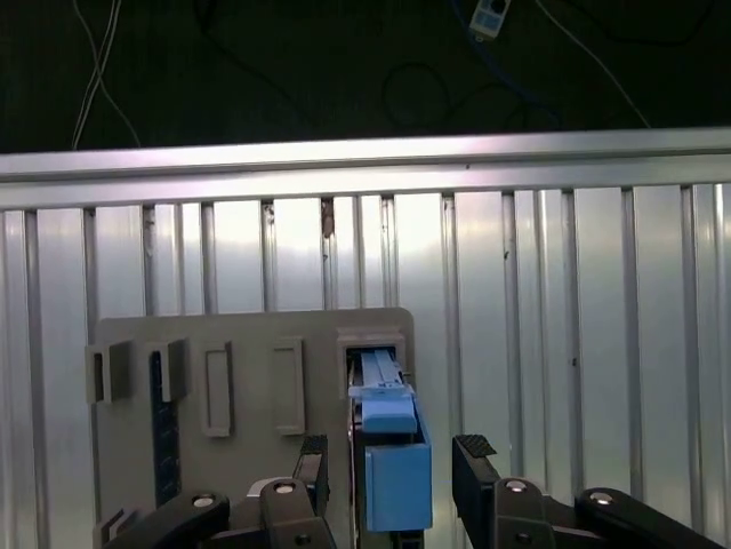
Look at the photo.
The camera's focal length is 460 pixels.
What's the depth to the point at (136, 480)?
About 0.293 m.
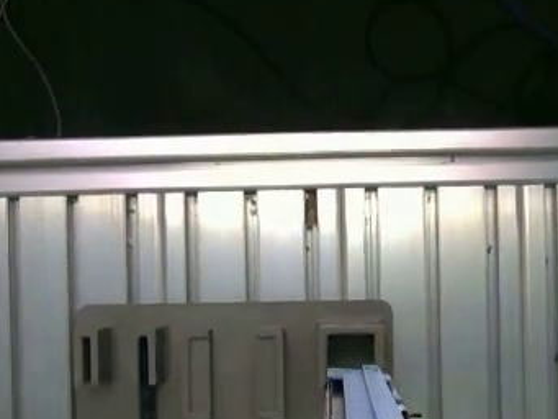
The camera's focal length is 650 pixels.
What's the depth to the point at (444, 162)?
About 0.433 m.
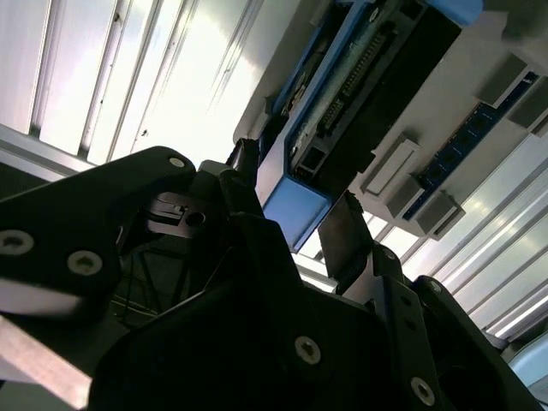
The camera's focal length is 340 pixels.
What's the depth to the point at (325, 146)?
About 0.122 m.
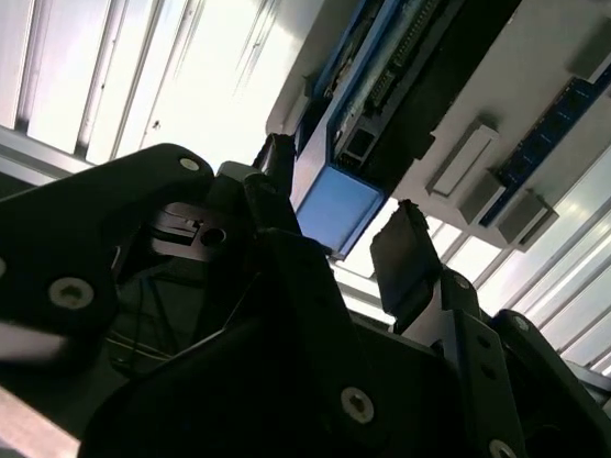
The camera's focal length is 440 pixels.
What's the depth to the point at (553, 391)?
About 0.097 m.
